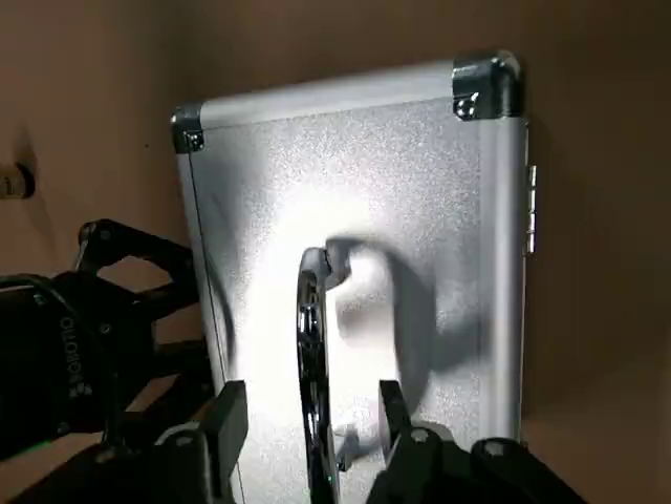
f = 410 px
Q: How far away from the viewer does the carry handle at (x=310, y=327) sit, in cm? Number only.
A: 14.7
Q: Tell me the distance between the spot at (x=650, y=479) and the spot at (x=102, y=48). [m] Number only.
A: 0.609
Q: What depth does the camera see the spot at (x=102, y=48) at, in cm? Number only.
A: 41.4
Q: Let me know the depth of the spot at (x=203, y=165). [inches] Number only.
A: 7.5
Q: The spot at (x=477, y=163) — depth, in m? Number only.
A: 0.144
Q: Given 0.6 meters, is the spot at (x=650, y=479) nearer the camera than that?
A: Yes
